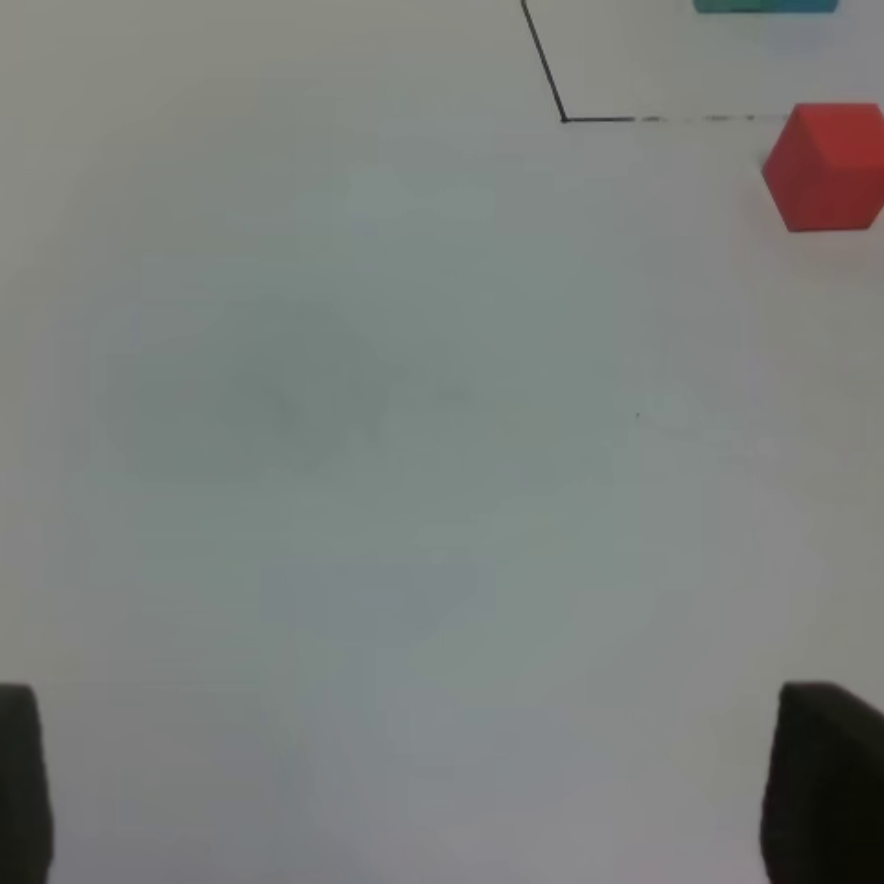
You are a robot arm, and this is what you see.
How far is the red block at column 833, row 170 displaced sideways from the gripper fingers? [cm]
18.7 to the right
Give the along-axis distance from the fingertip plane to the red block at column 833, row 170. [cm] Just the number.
38.1
